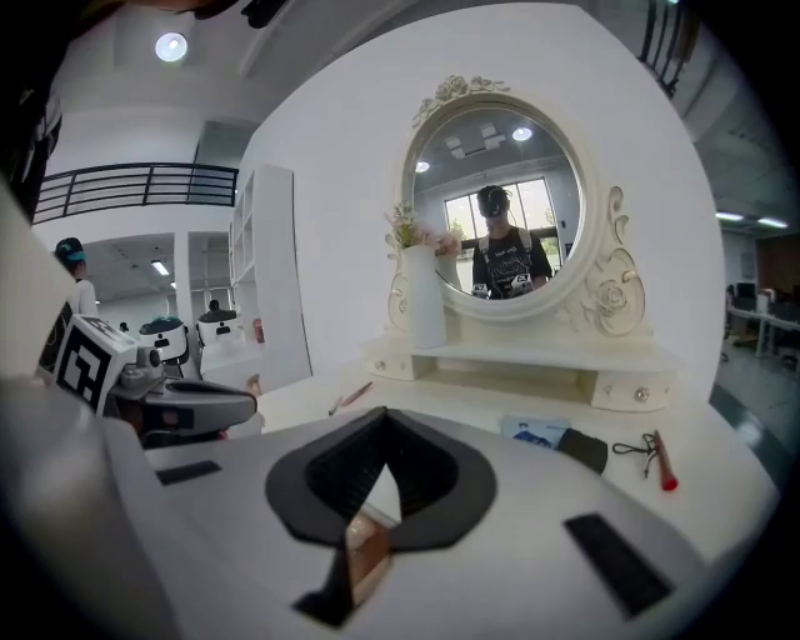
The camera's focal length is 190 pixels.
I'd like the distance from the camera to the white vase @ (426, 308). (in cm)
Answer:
42.8 cm.
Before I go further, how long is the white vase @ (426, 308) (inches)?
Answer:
9.2 in.
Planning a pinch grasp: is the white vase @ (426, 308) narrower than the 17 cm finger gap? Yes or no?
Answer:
Yes.
